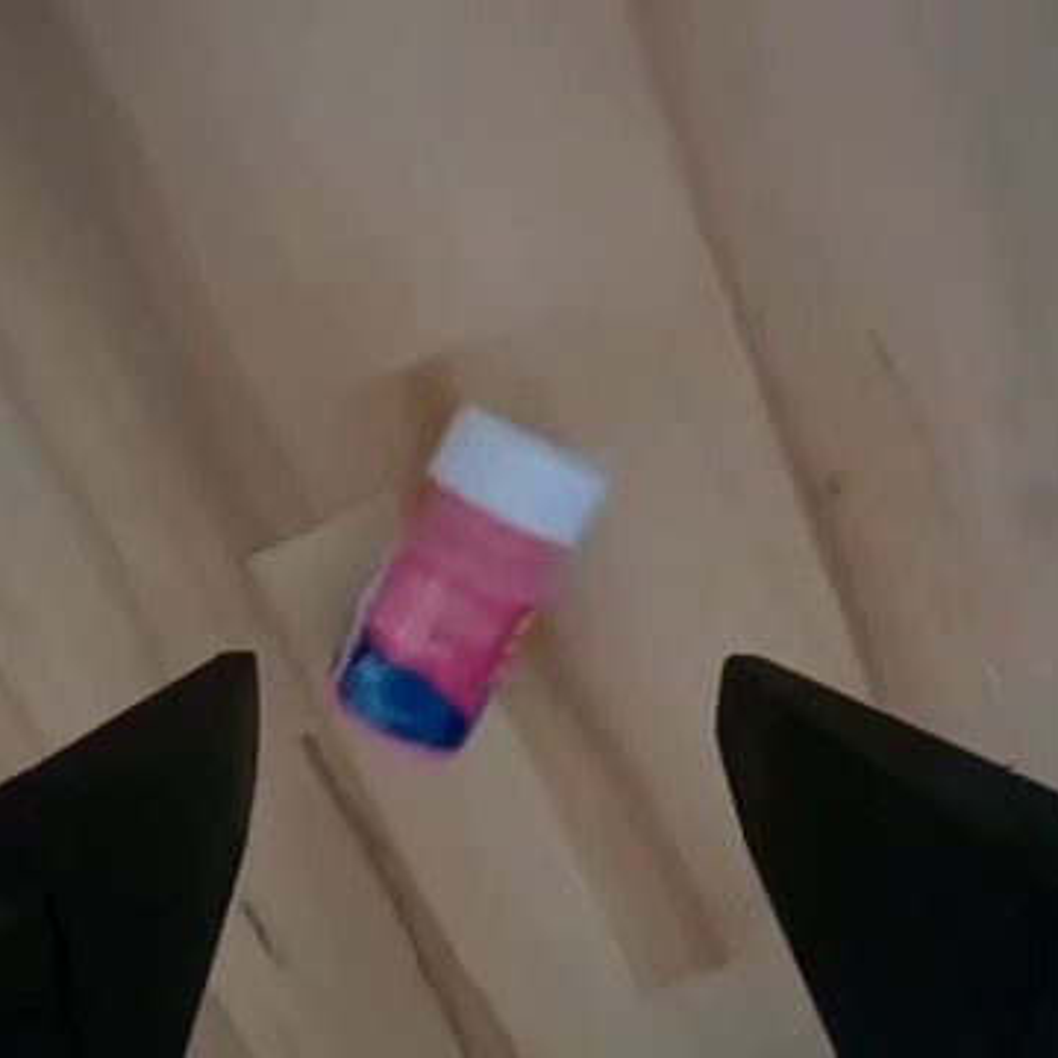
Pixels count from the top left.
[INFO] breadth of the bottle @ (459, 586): 3.4 cm
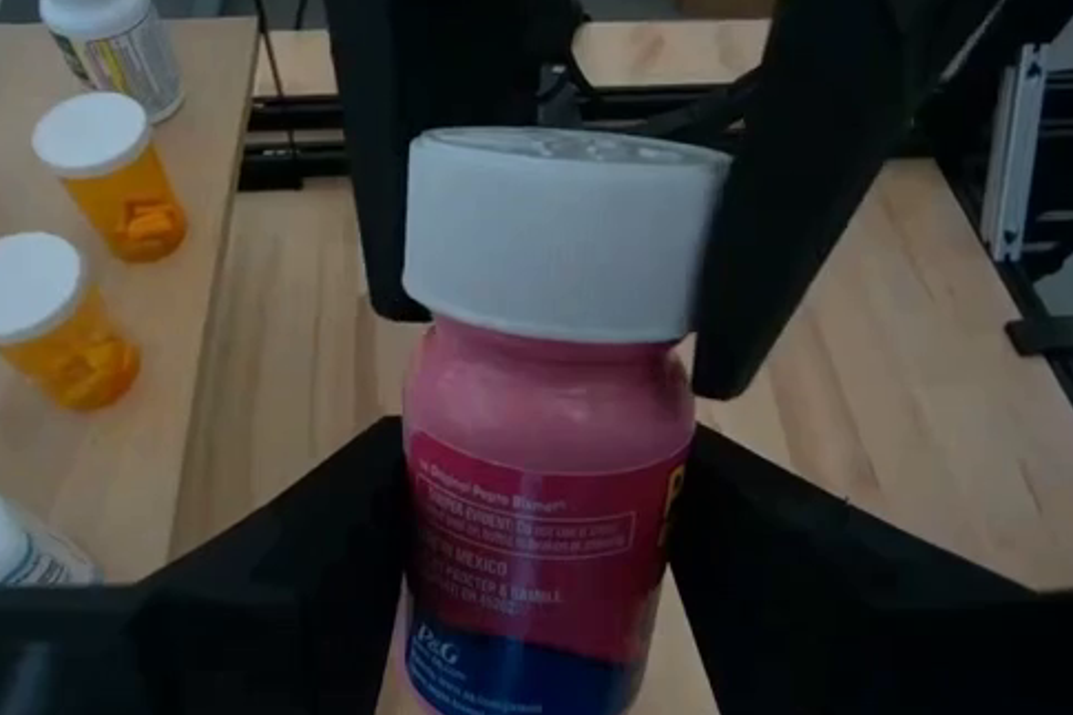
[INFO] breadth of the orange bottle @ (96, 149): 4.0 cm
